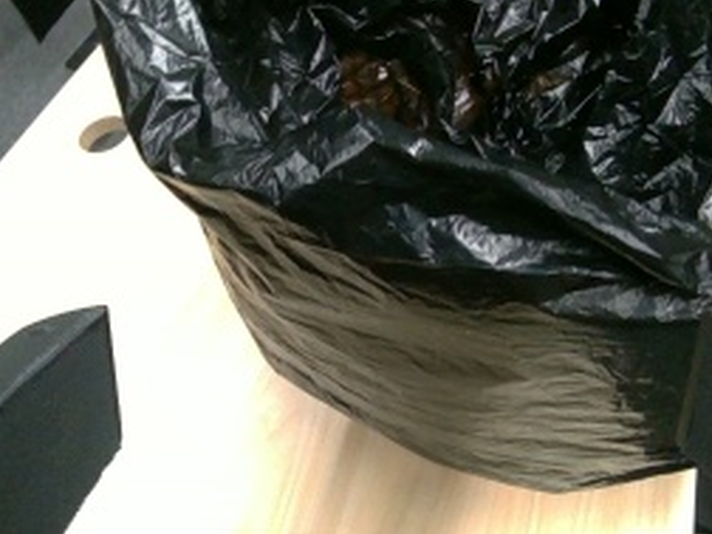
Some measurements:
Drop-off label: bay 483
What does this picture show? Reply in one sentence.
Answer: A container lined with a crinkled black plastic bag is on a pale wooden surface, with dark gripper parts at the edges of the view.
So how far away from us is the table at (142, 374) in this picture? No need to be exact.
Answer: 17in.
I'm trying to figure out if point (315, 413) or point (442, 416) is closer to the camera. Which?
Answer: Point (442, 416).
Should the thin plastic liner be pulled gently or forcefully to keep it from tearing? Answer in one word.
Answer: Gently
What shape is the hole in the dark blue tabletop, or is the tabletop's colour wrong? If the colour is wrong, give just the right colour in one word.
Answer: Beige
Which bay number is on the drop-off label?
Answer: The drop-off label says bay 483.
